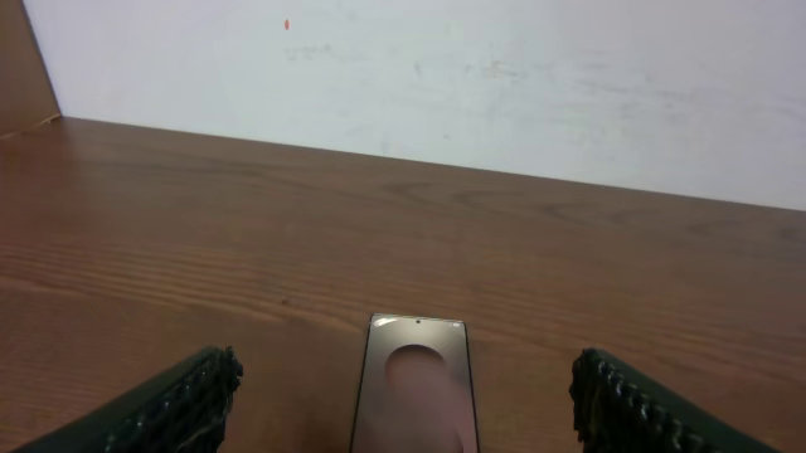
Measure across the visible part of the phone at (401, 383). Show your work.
Real span: about 7.7 cm
Endpoints: (360, 383), (471, 383)
Apparent span = 471 - 360 = 111 px
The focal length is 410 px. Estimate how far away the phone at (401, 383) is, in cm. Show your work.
Distance from the camera = focal length * real span / apparent span = 410 * 7.7 / 111 = 28.4 cm
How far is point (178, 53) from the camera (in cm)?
55.5
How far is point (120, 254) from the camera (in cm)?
36.7
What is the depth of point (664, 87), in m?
0.55
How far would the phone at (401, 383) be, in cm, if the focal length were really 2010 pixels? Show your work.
Distance from the camera = focal length * real span / apparent span = 2010 * 7.7 / 111 = 139.4 cm
